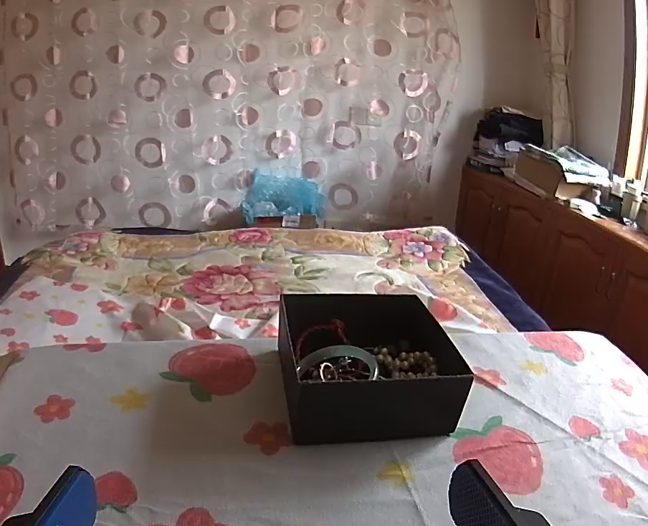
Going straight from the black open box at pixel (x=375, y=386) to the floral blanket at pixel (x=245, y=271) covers 3.3 ft.
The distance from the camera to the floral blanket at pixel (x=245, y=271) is 4.1 ft.
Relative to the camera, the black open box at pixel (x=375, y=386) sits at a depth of 0.9 ft.
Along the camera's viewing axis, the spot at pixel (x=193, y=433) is 0.9 ft out.
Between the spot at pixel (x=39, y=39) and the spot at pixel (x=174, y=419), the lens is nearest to the spot at pixel (x=174, y=419).
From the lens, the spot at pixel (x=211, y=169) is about 6.7 ft away.
